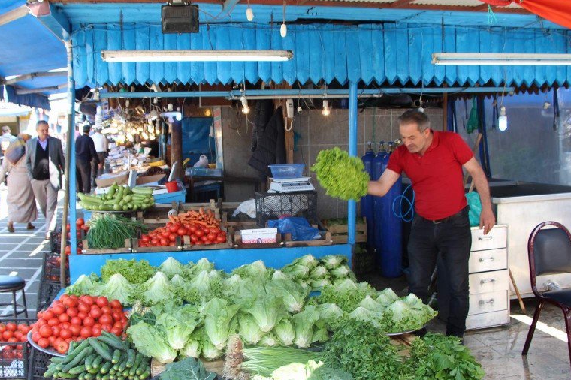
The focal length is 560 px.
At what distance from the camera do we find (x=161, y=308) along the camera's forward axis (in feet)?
15.0

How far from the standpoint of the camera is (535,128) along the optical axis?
916 centimetres

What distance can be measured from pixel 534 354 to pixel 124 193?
521cm

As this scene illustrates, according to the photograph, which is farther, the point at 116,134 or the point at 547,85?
the point at 116,134

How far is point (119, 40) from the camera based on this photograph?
578 cm

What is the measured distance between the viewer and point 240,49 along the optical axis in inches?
225

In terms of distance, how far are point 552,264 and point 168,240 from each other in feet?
12.8

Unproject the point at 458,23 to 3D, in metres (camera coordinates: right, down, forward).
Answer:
(1.96, -1.89, 6.60)

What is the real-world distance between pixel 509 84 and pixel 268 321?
498 centimetres

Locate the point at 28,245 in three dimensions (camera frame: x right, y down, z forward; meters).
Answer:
(-4.65, 1.01, 9.86)

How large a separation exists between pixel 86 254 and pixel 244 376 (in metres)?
3.13

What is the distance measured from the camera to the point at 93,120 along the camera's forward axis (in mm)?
17300

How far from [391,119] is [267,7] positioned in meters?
3.98

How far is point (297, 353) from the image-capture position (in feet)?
13.2

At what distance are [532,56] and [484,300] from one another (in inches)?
103

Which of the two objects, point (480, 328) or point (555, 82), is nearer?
point (480, 328)

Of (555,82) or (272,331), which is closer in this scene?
(272,331)

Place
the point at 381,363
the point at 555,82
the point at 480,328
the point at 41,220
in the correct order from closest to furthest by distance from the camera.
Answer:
the point at 381,363 → the point at 480,328 → the point at 555,82 → the point at 41,220

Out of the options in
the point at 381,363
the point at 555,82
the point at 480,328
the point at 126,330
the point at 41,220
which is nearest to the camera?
the point at 381,363

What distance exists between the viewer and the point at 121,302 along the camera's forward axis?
5074 millimetres

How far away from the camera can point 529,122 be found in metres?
9.23

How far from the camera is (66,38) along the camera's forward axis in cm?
569

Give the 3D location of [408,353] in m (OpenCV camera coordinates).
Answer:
(0.91, 1.22, 4.21)
